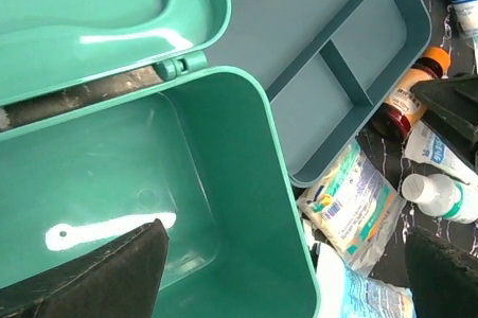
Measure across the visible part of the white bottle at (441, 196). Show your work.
Real span ~ 4.2 cm
Opposite edges: (437, 216), (447, 177)
Span in pixels = sqrt((447 - 437)**2 + (216 - 177)**2) = 40 px
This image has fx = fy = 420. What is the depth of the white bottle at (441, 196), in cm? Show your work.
Depth = focal length * real span / span in pixels = 420 * 4.2 / 40 = 44.1 cm
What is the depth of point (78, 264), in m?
0.102
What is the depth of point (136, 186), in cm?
29.3
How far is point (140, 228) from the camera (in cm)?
13.5
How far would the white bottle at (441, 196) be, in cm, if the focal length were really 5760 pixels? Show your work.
Depth = focal length * real span / span in pixels = 5760 * 4.2 / 40 = 604.8 cm
